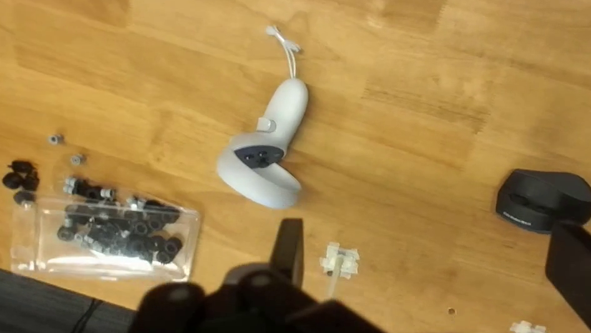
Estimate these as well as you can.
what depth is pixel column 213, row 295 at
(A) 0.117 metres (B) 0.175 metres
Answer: A
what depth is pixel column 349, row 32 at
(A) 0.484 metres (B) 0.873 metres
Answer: A
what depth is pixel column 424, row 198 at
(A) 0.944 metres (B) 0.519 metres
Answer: B
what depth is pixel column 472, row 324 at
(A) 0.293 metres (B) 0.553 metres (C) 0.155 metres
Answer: B
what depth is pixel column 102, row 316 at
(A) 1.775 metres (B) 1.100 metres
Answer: A
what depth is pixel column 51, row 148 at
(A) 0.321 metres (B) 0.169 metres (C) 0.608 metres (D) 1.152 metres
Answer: C
